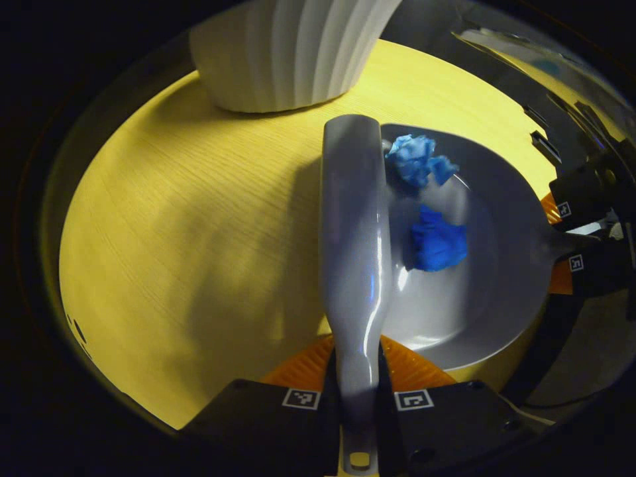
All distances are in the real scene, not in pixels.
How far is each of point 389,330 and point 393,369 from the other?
0.225 ft

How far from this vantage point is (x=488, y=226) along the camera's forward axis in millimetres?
166

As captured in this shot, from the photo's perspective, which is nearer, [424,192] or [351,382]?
[351,382]

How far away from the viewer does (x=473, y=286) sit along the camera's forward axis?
0.511ft

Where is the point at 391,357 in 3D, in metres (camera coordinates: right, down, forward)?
(0.037, 0.074, 0.094)

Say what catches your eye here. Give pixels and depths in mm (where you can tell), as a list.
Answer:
- broom (354, 232)
- darker wad (436, 242)
- dustpan (499, 278)
- yellow counter (188, 232): 179 mm
- ribbed white bin (287, 52)
- paler wad (417, 158)

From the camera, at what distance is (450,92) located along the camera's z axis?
0.22 metres

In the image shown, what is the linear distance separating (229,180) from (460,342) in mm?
270

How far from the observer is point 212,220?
7.12 inches

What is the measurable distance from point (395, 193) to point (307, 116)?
0.483 feet

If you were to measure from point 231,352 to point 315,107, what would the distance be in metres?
0.30

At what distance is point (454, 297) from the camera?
154 millimetres

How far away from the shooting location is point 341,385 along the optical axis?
7.5 cm

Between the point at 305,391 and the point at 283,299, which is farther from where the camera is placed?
the point at 283,299

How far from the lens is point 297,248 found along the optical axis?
174mm

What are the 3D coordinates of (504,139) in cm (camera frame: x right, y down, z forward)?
(28.6, -18.9, 20.3)

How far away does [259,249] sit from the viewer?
6.86 inches
